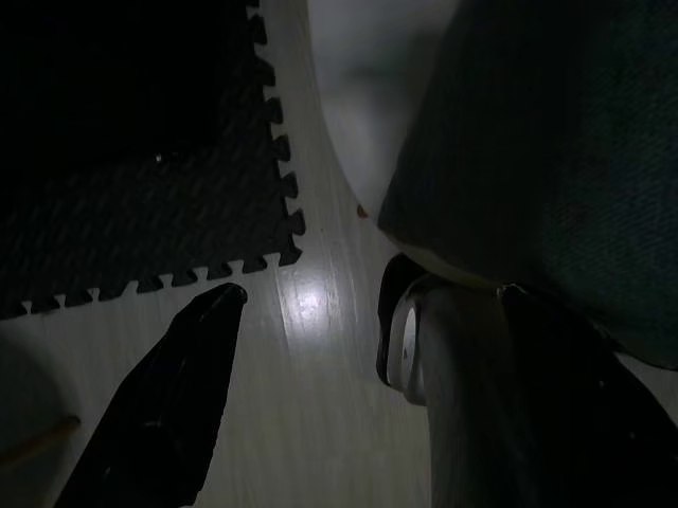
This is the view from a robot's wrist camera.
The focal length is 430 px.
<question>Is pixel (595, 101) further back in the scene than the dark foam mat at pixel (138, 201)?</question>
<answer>No</answer>
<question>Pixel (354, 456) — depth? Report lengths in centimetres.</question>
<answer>Approximately 65.0 centimetres</answer>
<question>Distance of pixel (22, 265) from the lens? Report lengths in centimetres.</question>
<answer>Approximately 62.6 centimetres</answer>
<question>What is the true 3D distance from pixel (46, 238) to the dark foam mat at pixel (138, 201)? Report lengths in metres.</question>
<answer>Approximately 0.151 metres</answer>
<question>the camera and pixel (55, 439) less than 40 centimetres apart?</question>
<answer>No</answer>
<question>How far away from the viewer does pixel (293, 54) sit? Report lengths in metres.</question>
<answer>Approximately 0.594 metres</answer>
